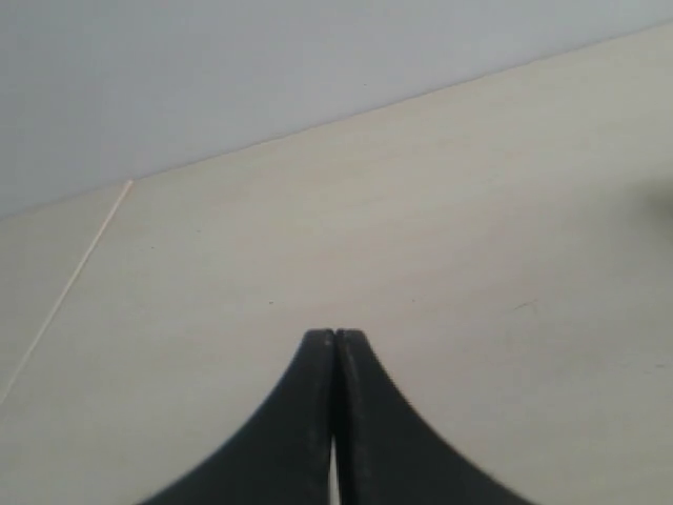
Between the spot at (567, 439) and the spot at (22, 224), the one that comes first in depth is the spot at (567, 439).
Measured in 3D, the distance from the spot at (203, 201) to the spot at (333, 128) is 19.1 cm.
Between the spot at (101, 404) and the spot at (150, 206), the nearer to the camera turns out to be the spot at (101, 404).
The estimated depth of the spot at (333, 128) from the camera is 67.2 cm.
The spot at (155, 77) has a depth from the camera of 65.5 cm.
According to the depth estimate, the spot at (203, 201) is 62.5 cm from the camera.
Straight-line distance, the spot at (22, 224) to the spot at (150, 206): 23.1 cm.
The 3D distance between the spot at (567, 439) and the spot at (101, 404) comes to 32.8 cm.
